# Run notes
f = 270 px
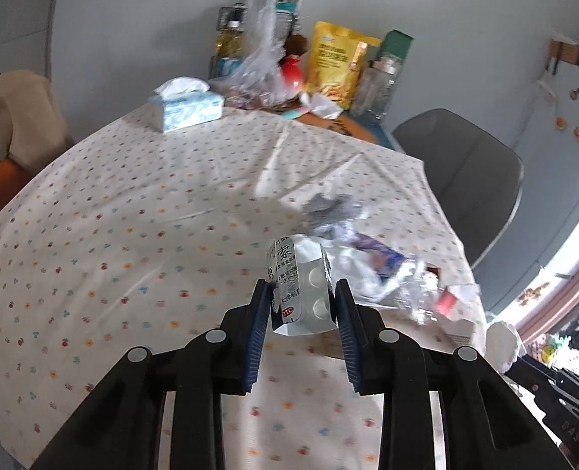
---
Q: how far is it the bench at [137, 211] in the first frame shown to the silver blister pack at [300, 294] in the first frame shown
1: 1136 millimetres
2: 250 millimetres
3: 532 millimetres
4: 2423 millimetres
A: 2
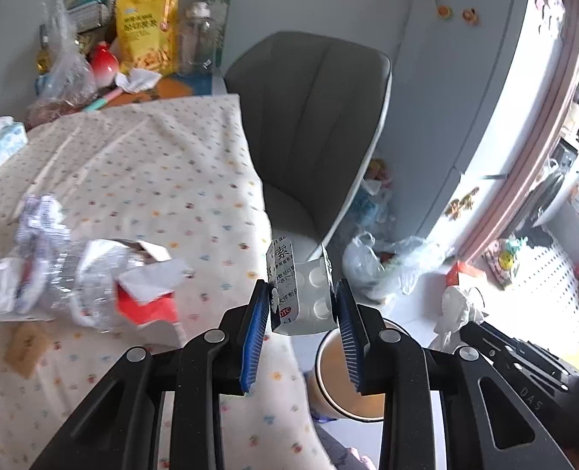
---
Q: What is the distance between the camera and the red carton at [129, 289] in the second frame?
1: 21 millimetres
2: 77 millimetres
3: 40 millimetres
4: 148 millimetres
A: 4
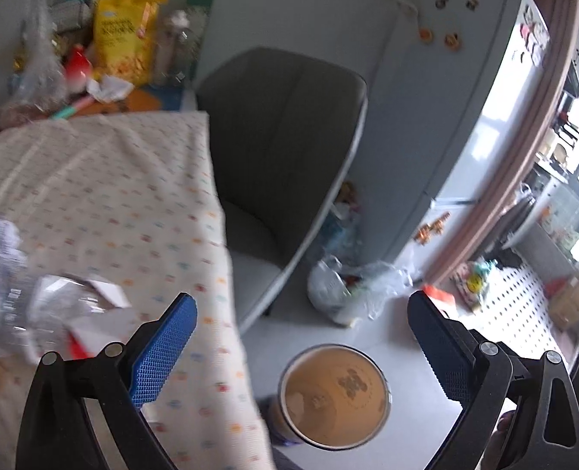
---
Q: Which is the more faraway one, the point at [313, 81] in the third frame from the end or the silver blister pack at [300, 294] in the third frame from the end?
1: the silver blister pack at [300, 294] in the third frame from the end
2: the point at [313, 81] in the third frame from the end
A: 2
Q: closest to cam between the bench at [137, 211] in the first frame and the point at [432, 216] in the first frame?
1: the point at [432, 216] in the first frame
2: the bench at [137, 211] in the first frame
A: 2
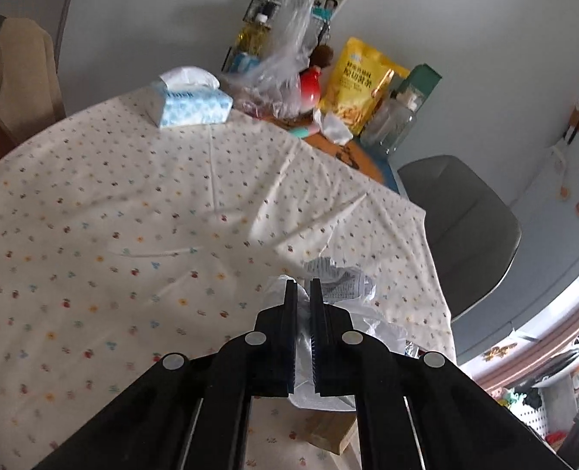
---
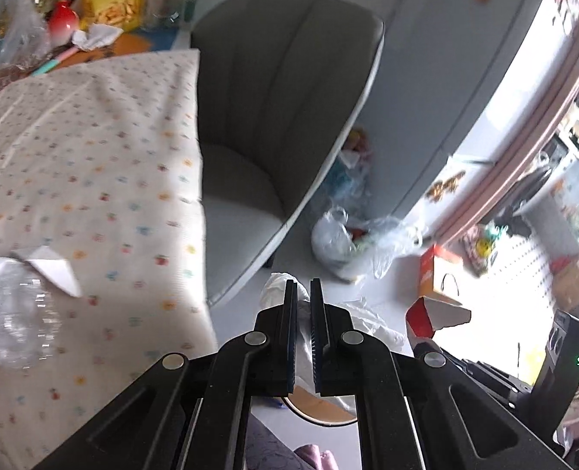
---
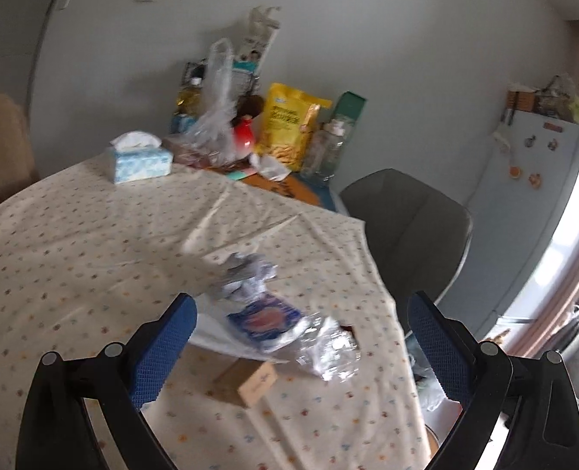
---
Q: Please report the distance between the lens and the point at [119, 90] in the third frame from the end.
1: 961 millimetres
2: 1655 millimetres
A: 1
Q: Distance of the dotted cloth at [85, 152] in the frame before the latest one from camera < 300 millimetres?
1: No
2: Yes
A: 2
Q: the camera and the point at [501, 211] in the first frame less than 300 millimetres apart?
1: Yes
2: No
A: 2
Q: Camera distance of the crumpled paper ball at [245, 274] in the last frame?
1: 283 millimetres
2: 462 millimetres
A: 1
